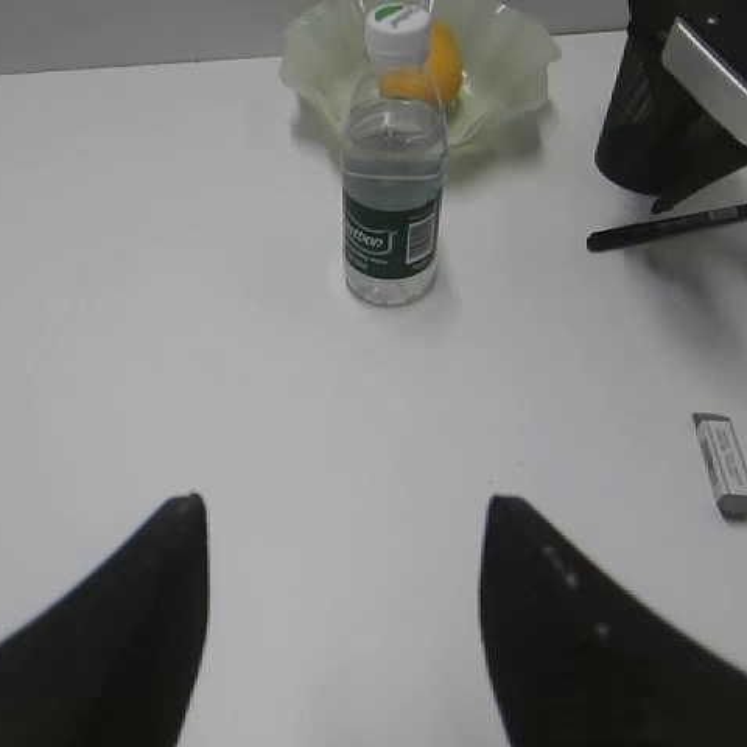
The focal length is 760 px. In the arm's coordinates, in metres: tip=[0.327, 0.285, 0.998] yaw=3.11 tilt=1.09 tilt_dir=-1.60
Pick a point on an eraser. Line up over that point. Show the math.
Eraser: pixel (732, 483)
Spot straight below the gripper: below the image
Gap right in the image ≈ 0.197 m
Gap up in the image ≈ 0.152 m
Image right, in the arm's axes = (cos(yaw), sin(yaw)) = (cos(3.11), sin(3.11)) = (-1.000, 0.032)
Image up, in the arm's axes = (-sin(yaw), cos(yaw)) = (-0.032, -1.000)
Move = gap right × image right + gap up × image up = 0.197 × (-1.000, 0.032) + 0.152 × (-0.032, -1.000) = (-0.202, -0.146) m
Target = tip + move = (0.327, 0.285) + (-0.202, -0.146) = (0.125, 0.139) m
Length of the move = √((-0.202)² + (-0.146)²) = 0.249 m
Lined up to begin with (within 0.02 m)? 0.249 ≥ 0.02, so no
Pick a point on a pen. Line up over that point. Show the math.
Pen: pixel (621, 237)
Spot straight below the gripper: below the image
Gap right in the image ≈ 0.190 m
Gap up in the image ≈ 0.341 m
Image right, in the arm's axes = (cos(yaw), sin(yaw)) = (cos(3.11), sin(3.11)) = (-1.000, 0.032)
Image up, in the arm's axes = (-sin(yaw), cos(yaw)) = (-0.032, -1.000)
Move = gap right × image right + gap up × image up = 0.190 × (-1.000, 0.032) + 0.341 × (-0.032, -1.000) = (-0.201, -0.335) m
Target = tip + move = (0.327, 0.285) + (-0.201, -0.335) = (0.126, -0.050) m
Length of the move = √((-0.201)² + (-0.335)²) = 0.391 m
Lined up to begin with (within 0.02 m)? 0.391 ≥ 0.02, so no
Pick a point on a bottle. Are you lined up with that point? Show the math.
Bottle: pixel (396, 125)
Spot straight below the gripper: below the image
Gap right in the image ≈ 0.031 m
Gap up in the image ≈ 0.297 m
Image right, in the arm's axes = (cos(yaw), sin(yaw)) = (cos(3.11), sin(3.11)) = (-1.000, 0.032)
Image up, in the arm's axes = (-sin(yaw), cos(yaw)) = (-0.032, -1.000)
Move = gap right × image right + gap up × image up = 0.031 × (-1.000, 0.032) + 0.297 × (-0.032, -1.000) = (-0.041, -0.296) m
Target = tip + move = (0.327, 0.285) + (-0.041, -0.296) = (0.286, -0.011) m
Length of the move = √((-0.041)² + (-0.296)²) = 0.299 m
Lined up (within 0.02 m)? 0.299 ≥ 0.02, so no
